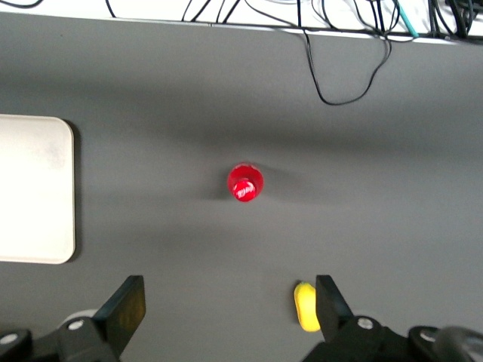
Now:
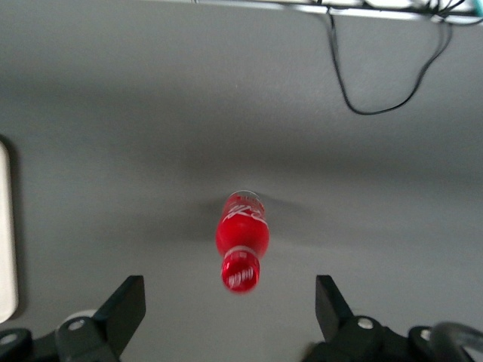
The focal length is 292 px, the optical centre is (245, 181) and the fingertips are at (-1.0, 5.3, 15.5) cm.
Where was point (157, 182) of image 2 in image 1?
[182, 156]
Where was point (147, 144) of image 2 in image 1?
[175, 127]
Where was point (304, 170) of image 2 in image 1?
[290, 146]
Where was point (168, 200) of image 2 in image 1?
[190, 169]
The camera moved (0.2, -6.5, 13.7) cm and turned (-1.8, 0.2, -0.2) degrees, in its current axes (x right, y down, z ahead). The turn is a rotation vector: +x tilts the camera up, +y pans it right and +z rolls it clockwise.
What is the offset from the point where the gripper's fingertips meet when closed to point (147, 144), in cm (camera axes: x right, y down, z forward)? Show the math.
Match in image 1: (175, 127)
Lens distortion: small
Without the rotation = (175, 127) rotated by (1.8, -0.2, 0.2) degrees = (174, 117)
Disparity in x = 174 - 147 = 27 px
Pixels from centre = 174 - 245 = -71 px
Depth = (focal length * move right - pixels from centre * move ahead) / disparity = (292 * 0.2 - (-71) * 13.7) / 27 = (58.4 - (-972.7)) / 27 = 1031.1 / 27 = 38.2 cm
Right of the camera = (x - centre x) * depth / focal length = (147 - 245) * 38.2 / 292 = -12.8 cm
Down from the camera = (y - centre y) * depth / focal length = (144 - 181) * 38.2 / 292 = -4.8 cm
Offset = (right, down, depth) - fingertips = (-12.8, -4.8, 38.2) - (-1.0, 5.3, 15.5) = (-11.8, -10.1, 22.7) cm
Would the fingertips close on that exact spot? no
